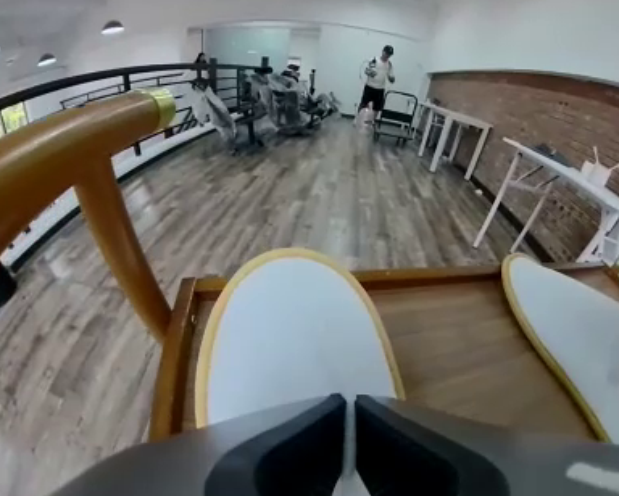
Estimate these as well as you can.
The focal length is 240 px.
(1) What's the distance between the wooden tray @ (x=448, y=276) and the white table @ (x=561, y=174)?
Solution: Straight line: 41.9 inches.
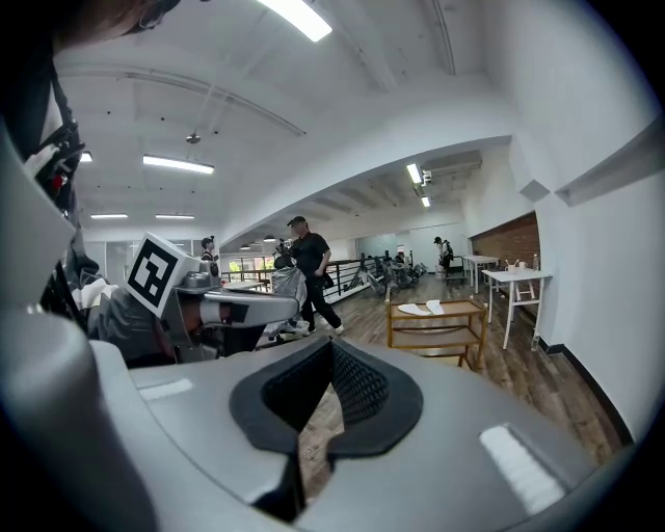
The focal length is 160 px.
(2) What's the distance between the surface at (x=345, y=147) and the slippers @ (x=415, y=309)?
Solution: Straight line: 86.4 inches.
